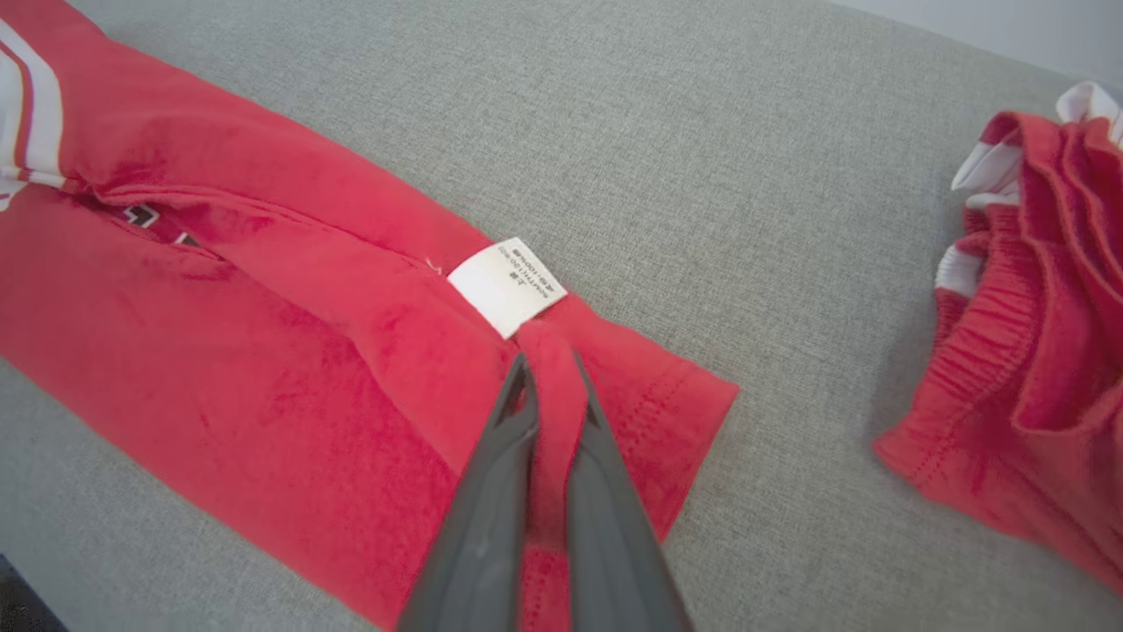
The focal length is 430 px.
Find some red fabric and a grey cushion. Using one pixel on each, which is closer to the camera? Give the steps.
Red fabric: at (278, 358), depth ≈ 14.9 cm
Grey cushion: at (715, 146), depth ≈ 18.4 cm
Compare the depths: 14.9 < 18.4
Answer: red fabric
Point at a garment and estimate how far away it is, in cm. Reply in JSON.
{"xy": [1004, 444], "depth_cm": 10.9}
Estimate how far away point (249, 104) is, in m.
0.185
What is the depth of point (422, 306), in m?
0.123
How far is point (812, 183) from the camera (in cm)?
17.4
